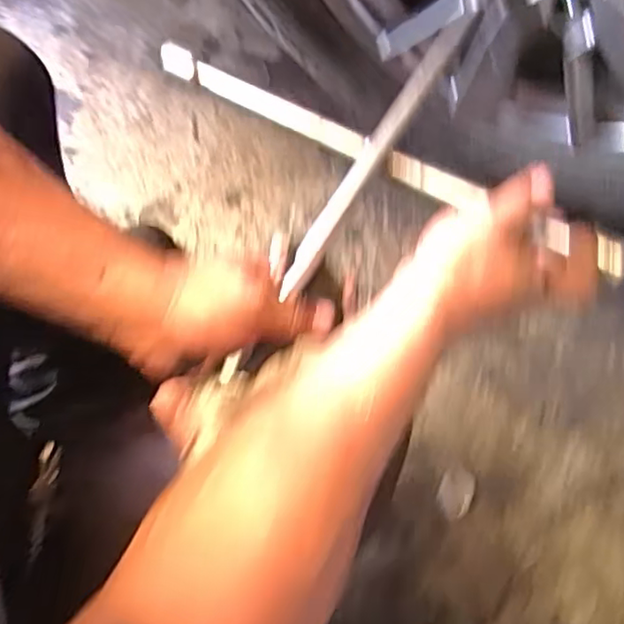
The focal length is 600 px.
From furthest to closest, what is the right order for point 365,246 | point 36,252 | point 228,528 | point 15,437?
point 365,246 > point 15,437 > point 36,252 > point 228,528

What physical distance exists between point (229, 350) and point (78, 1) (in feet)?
2.65

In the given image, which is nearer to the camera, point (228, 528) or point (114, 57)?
point (228, 528)

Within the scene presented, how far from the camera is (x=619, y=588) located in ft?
2.34

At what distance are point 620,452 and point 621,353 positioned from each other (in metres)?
0.12

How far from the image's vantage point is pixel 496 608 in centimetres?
71.7

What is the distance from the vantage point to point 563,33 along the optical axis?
48.9 cm

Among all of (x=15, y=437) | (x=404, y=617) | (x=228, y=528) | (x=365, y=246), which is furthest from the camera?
(x=365, y=246)

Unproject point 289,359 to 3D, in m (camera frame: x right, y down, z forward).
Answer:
(-0.013, 0.028, 0.397)

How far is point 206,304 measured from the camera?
37.2 centimetres

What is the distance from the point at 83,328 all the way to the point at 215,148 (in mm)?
548

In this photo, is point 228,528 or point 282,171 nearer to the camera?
point 228,528

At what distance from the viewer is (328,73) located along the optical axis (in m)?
0.69

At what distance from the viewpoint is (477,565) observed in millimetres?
726

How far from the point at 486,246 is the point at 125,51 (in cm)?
77.7

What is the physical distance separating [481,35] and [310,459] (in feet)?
1.43

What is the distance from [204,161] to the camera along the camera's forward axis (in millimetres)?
864

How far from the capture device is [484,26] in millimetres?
525

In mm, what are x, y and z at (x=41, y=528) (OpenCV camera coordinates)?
(-176, 139, 435)

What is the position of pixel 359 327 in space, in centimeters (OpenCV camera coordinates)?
(3.0, 0.8, 36.4)

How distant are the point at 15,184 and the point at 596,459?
0.71 metres

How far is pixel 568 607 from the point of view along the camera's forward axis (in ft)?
2.33

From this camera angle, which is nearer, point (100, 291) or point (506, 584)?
point (100, 291)
